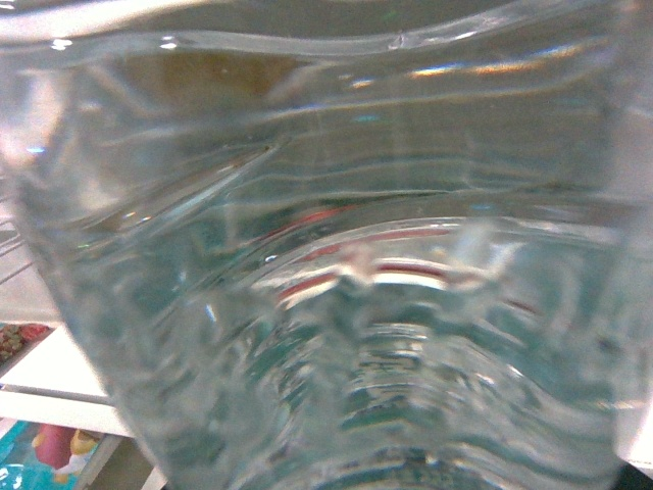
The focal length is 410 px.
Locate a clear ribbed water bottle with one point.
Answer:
(327, 265)

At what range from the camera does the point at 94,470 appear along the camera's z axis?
0.573 meters
